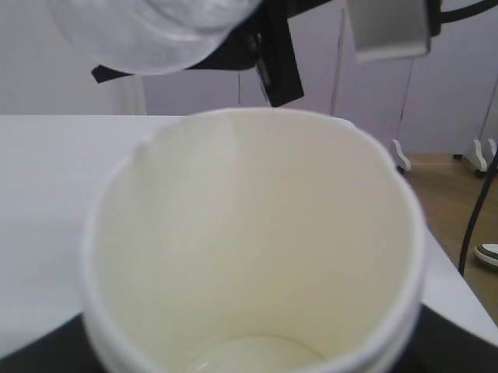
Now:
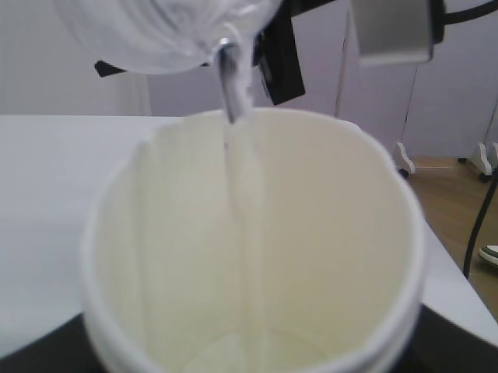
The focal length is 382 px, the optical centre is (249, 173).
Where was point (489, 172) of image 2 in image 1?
[485, 169]
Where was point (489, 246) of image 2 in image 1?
[483, 245]
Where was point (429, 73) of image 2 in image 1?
[424, 71]
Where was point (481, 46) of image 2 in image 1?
[474, 43]
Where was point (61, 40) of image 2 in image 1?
[56, 42]
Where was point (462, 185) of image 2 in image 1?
[458, 181]
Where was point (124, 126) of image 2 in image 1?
[120, 129]
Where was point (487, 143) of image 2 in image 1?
[482, 139]
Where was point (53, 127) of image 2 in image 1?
[50, 130]
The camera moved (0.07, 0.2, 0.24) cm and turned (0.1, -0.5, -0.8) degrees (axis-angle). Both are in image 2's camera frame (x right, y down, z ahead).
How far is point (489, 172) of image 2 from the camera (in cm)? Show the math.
Same point in image 1: (485, 169)
Lens distortion: small
Corrected for the turn = (485, 169) rotated by (-0.1, 0.5, 0.8) degrees = (490, 173)
Shift in x = 490 - 489 = 1 px, too small to triangulate
Estimated depth ≈ 181.0 cm
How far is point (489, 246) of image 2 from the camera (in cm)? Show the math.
Same point in image 1: (483, 245)
Lens distortion: small
Corrected for the turn = (483, 245) rotated by (-0.1, 0.5, 0.8) degrees = (487, 249)
Shift in y = 249 - 246 = 3 px, too small to triangulate
Estimated depth ≈ 132.8 cm
